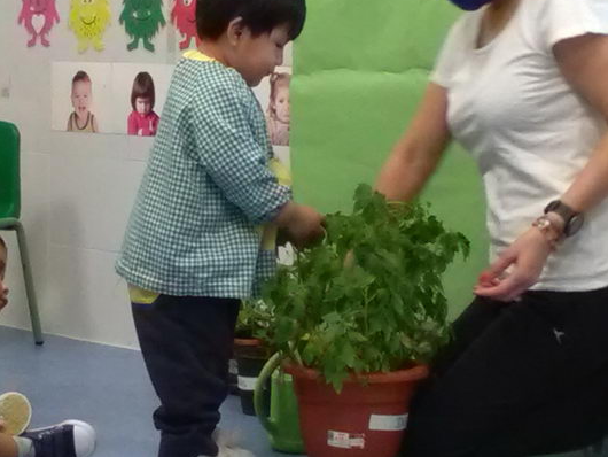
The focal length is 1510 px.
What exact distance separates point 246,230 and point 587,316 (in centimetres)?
64

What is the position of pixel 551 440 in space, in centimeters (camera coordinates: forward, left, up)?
(289, -46, -40)

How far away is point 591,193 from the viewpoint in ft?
8.78

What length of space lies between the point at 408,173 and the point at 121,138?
1.30 m

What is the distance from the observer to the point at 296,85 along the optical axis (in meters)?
3.67

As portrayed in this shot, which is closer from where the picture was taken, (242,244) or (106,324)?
(242,244)

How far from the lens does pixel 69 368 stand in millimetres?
3876

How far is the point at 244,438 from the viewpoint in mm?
3207

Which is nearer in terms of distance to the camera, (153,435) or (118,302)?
(153,435)

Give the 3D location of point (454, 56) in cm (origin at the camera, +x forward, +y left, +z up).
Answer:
(297, -30, 34)

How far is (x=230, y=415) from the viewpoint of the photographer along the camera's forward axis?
11.3 ft

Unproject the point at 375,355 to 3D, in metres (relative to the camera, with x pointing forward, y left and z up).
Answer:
(2.76, -0.13, -0.23)

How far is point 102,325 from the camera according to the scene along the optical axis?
4.24 meters

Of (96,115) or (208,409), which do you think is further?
(96,115)

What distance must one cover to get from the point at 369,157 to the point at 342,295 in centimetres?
85

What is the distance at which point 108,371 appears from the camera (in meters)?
3.84

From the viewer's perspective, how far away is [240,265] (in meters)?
2.79

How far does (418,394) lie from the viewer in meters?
2.91

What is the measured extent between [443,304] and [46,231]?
5.82 ft

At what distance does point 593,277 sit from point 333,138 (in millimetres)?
983

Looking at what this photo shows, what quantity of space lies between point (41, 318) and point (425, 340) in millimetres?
1778
